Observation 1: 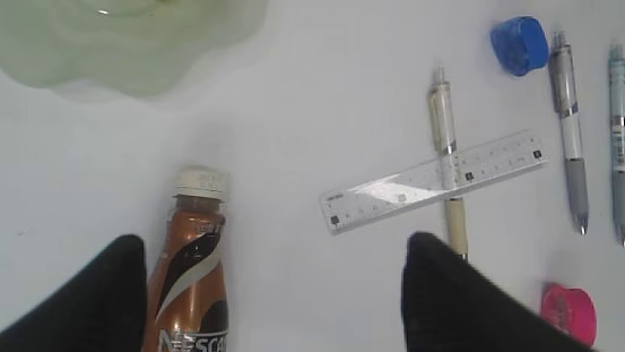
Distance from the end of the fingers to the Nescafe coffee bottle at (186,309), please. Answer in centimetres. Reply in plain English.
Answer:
22.5 cm.
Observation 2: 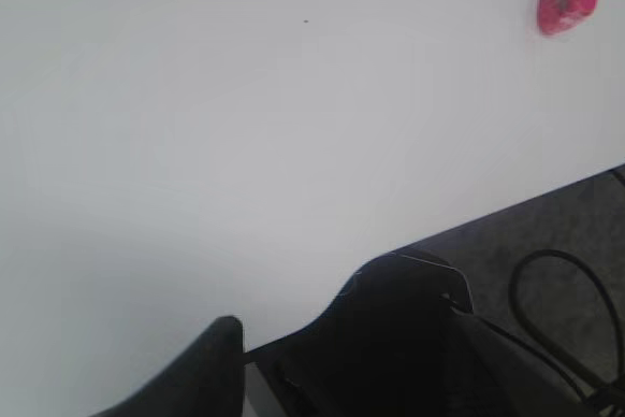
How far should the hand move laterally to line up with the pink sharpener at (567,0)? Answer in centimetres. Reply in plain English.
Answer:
I'd say 13.9 cm right.
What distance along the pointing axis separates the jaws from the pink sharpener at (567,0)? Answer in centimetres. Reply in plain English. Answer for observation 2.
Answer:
25.8 cm along the approach axis.
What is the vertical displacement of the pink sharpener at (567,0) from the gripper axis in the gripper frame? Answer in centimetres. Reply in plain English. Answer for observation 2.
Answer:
7.8 cm up in the tool frame.
